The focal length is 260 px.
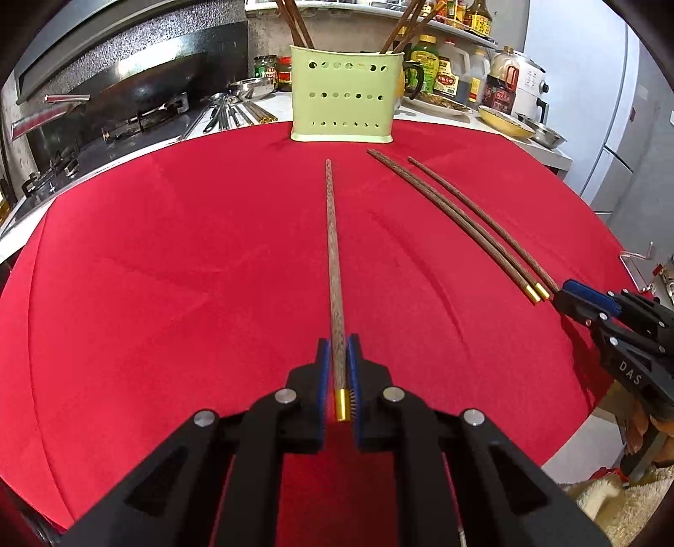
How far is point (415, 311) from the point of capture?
0.492 feet

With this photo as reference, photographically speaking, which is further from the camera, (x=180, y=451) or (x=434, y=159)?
(x=434, y=159)

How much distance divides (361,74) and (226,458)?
13.99 inches

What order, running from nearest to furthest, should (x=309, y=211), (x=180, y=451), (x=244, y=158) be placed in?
1. (x=180, y=451)
2. (x=309, y=211)
3. (x=244, y=158)

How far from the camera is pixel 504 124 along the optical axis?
475mm

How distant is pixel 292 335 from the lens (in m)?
0.14

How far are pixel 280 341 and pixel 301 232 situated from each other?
0.284ft

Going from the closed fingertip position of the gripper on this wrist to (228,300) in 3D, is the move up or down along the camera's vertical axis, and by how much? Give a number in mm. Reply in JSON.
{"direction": "up", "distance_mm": 24}

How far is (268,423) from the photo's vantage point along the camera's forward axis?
64mm

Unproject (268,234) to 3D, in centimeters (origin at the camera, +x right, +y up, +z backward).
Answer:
(-5.0, 3.6, -18.5)

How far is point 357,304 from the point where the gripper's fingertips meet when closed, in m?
0.03

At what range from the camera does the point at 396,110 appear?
47.2 cm

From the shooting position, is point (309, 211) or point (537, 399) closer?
point (537, 399)

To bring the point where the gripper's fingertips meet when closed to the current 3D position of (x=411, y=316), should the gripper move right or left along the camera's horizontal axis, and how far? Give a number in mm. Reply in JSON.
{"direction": "right", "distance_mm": 45}

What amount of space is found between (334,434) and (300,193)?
0.632 ft

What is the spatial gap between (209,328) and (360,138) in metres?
0.30

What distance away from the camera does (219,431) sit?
6.3cm

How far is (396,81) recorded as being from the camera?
0.25 metres

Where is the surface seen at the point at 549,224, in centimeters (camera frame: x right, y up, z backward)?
(25.9, 7.2, -23.1)

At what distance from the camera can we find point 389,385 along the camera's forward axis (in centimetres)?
8.4

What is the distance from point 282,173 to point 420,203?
140 mm

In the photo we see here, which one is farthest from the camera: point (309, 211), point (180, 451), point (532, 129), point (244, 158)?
point (532, 129)

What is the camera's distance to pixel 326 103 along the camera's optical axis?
10.43 inches

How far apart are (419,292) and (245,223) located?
0.457 ft

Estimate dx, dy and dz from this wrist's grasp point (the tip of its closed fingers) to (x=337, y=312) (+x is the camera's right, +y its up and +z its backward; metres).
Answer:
(0.001, 0.019, -0.015)

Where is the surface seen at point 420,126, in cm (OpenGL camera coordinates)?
(15.0, 27.9, -38.4)
